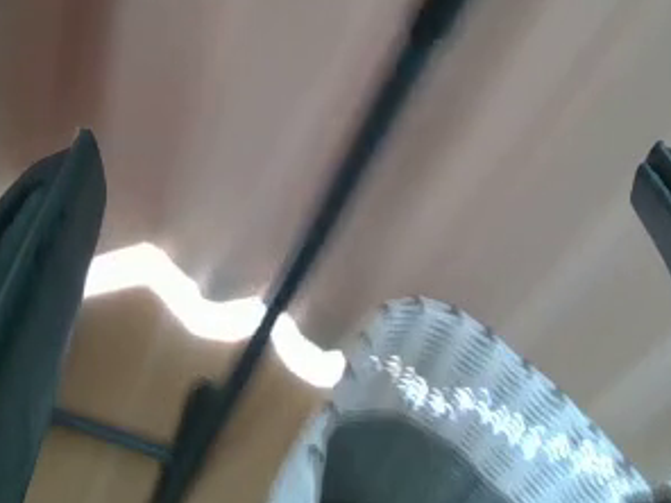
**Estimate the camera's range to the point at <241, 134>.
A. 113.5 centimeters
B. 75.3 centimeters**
B. 75.3 centimeters

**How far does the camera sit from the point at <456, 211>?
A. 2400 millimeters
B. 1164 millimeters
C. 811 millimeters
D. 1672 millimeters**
C. 811 millimeters

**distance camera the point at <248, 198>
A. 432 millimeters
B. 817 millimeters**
B. 817 millimeters

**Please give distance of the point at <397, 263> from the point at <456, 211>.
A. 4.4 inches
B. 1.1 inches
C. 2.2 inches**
A. 4.4 inches

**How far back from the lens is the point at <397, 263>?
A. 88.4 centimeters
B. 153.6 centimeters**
A. 88.4 centimeters

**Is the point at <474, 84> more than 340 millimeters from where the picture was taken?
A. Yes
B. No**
A. Yes

